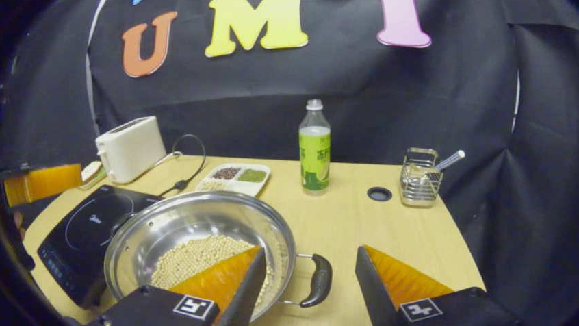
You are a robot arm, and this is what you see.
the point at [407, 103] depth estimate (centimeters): 57.8
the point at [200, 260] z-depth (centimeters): 29.1
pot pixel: [200, 242]
